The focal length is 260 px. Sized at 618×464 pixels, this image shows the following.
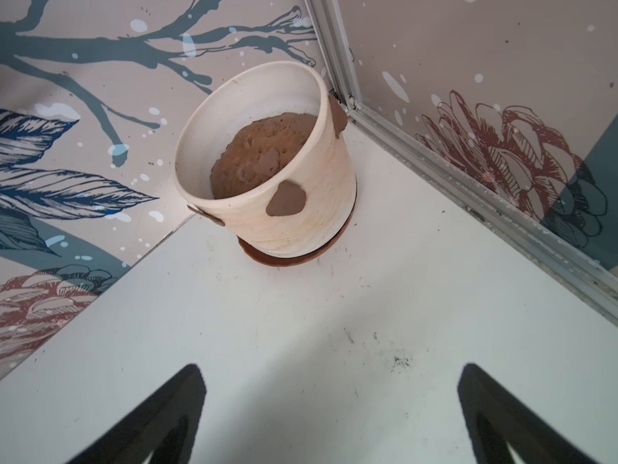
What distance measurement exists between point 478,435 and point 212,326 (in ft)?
1.30

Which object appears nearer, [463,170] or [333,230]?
[333,230]

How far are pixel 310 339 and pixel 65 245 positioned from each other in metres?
0.49

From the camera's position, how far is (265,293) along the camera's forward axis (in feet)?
1.32

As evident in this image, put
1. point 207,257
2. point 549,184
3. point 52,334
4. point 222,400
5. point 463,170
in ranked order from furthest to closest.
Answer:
point 52,334
point 207,257
point 463,170
point 222,400
point 549,184

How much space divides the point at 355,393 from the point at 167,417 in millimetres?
272

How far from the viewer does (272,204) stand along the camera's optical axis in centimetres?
26.0

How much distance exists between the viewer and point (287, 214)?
0.916 ft

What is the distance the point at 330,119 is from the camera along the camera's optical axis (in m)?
0.27

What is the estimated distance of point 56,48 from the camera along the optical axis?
0.37m

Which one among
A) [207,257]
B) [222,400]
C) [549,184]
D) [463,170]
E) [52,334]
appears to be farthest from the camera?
[52,334]

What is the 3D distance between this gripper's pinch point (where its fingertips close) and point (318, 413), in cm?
25.9

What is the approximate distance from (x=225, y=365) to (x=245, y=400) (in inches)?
2.16

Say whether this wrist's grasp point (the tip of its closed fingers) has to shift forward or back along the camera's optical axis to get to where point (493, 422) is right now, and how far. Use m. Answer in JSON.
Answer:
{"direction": "back", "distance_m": 0.023}

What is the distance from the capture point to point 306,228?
317mm

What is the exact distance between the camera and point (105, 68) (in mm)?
401

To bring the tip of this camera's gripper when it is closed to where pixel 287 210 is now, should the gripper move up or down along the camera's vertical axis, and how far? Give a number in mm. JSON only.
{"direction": "up", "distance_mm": 71}

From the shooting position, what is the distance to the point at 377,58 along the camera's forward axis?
1.387 ft

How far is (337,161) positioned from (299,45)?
1.119 ft

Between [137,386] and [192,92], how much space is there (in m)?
0.46

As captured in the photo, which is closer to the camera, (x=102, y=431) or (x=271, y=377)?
(x=271, y=377)

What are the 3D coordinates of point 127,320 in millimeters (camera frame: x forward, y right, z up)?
(491, -319, -145)

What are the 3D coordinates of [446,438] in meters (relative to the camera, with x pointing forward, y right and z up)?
(0.252, 0.139, -0.193)

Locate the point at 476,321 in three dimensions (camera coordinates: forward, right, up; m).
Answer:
(0.281, 0.191, -0.094)

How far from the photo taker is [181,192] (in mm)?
293

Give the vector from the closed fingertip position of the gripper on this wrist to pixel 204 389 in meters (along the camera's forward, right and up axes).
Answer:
(0.009, -0.048, -0.006)

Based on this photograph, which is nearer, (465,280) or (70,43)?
(465,280)
